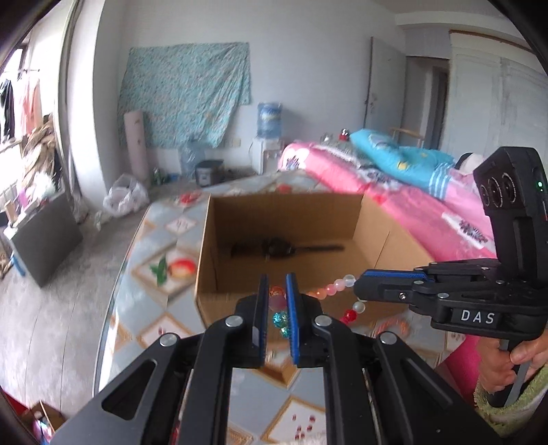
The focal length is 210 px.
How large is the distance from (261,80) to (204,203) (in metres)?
1.86

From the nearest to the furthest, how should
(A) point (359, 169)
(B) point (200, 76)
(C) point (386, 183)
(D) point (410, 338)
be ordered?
(D) point (410, 338) < (C) point (386, 183) < (A) point (359, 169) < (B) point (200, 76)

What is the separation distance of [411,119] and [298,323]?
3589mm

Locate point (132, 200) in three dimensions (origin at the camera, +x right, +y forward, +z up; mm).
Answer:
(-1097, 1354, 239)

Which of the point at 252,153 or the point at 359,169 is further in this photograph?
the point at 252,153

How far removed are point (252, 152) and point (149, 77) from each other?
138.9 cm

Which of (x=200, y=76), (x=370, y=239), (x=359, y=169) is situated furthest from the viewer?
(x=200, y=76)

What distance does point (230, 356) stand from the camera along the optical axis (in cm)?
6.5

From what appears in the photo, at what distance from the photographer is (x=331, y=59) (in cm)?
172.1

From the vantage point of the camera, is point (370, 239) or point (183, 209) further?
point (183, 209)

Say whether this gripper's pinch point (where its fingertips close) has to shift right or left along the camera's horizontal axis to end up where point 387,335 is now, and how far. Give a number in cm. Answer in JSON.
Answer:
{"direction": "right", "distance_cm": 4.3}

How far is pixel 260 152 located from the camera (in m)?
2.02

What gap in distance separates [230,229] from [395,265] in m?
0.30

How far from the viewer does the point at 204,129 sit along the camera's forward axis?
1.84 meters

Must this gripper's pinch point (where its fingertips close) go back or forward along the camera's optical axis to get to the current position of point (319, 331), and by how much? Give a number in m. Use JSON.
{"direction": "back", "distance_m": 0.054}

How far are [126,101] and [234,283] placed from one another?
2.15 metres

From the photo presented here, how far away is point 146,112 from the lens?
59.71 inches

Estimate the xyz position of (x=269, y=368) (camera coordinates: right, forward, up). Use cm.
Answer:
(-0.6, 22.1, -17.0)

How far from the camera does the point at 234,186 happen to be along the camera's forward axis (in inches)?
26.22

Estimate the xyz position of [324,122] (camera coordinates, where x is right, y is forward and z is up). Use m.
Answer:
(0.585, 2.159, 1.256)

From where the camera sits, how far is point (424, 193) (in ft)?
2.11

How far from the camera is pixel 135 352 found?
8.20 inches

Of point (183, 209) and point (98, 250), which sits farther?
point (98, 250)

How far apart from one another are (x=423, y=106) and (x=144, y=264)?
3932 mm

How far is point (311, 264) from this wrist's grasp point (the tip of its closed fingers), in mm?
258

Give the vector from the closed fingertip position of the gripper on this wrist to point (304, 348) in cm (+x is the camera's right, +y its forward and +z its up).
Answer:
(1.2, -5.9, -1.0)

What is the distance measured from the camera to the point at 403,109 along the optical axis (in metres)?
2.28
